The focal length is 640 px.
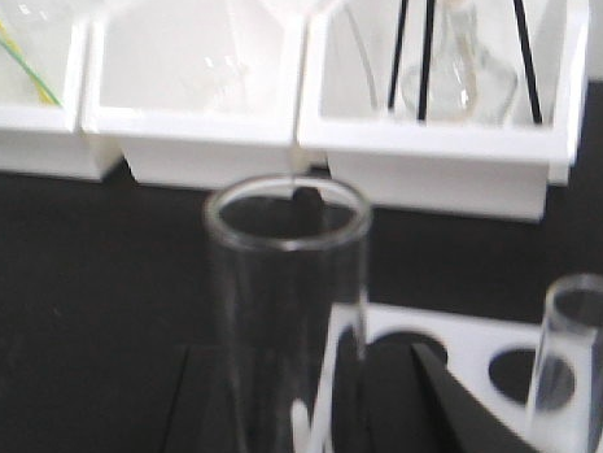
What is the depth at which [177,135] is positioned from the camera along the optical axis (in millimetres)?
419

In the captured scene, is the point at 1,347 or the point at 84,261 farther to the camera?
the point at 84,261

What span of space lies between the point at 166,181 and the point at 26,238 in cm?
10.3

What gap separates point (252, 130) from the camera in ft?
1.32

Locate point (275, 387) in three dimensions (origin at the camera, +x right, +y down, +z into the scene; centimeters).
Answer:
(-0.3, 2.1, 8.5)

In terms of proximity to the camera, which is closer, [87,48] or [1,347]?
[1,347]

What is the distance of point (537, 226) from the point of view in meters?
0.39

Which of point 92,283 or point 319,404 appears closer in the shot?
point 319,404

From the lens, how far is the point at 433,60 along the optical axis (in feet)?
1.39

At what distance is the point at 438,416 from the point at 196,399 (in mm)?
34

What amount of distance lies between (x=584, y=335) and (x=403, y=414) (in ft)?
0.15

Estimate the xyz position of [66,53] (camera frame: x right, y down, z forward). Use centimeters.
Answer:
(-19.8, -14.6, 54.6)

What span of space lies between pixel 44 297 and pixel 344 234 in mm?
341

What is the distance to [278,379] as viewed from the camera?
85 mm

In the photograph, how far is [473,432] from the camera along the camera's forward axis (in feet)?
0.27

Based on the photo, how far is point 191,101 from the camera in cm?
53.7

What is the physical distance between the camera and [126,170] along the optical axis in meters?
0.50

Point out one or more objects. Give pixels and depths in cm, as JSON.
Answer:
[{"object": "test tube", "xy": [288, 318], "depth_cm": 8.3}, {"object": "black tripod", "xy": [523, 47], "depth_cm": 44.9}, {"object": "rack", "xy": [466, 358], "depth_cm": 18.8}]
